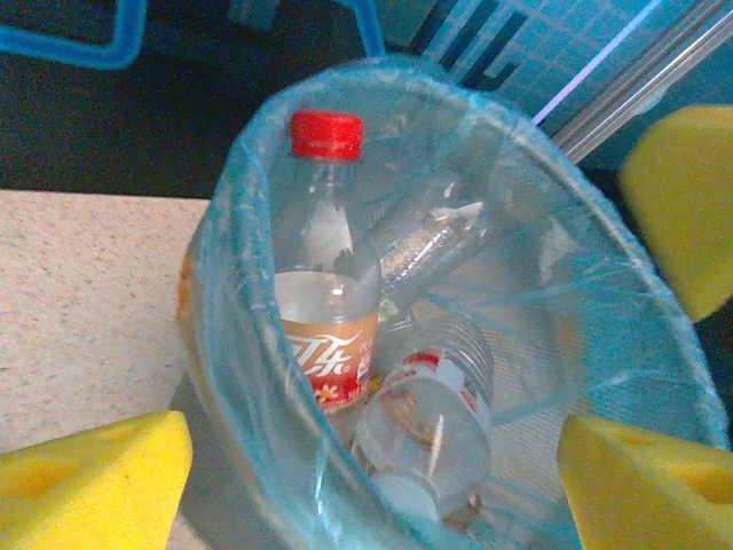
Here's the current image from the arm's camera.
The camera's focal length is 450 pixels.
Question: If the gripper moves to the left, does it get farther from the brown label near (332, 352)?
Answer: No

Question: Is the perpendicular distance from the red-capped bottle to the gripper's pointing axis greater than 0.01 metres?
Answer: Yes

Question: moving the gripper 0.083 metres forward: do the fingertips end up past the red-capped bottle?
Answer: No

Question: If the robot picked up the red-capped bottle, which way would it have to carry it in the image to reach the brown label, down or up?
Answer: Down

